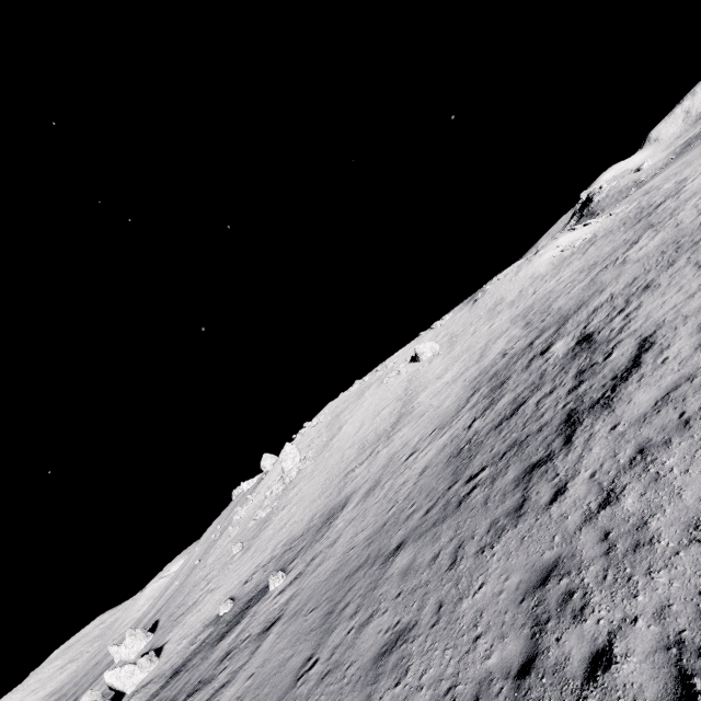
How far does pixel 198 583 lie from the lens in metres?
39.1

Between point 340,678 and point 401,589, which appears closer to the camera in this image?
point 340,678

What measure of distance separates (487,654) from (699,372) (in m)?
7.92

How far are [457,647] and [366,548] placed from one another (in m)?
8.80

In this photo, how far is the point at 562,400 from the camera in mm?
12742

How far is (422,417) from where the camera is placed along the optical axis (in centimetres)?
2906

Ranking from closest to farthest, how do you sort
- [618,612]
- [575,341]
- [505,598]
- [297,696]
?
[618,612] → [505,598] → [297,696] → [575,341]

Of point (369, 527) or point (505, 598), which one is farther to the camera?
point (369, 527)

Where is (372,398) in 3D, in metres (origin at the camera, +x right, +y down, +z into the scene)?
(3.08, 6.53, 48.03)

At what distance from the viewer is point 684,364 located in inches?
359

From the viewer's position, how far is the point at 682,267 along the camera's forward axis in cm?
1502

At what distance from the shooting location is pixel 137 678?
82.2ft

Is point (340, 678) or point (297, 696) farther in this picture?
point (297, 696)

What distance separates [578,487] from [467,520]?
3.67 metres

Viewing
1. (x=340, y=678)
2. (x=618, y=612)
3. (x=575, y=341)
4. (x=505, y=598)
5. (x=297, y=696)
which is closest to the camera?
(x=618, y=612)

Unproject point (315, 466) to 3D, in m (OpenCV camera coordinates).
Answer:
(-4.09, 13.68, 41.50)

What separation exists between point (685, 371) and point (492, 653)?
8054 millimetres

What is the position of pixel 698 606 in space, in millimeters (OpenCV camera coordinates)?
(4453, 3275, 4488)

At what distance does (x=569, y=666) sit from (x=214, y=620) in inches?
1078

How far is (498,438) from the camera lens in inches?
559

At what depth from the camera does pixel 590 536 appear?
670 centimetres

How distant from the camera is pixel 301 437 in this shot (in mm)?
57844

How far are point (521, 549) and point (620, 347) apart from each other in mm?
9085
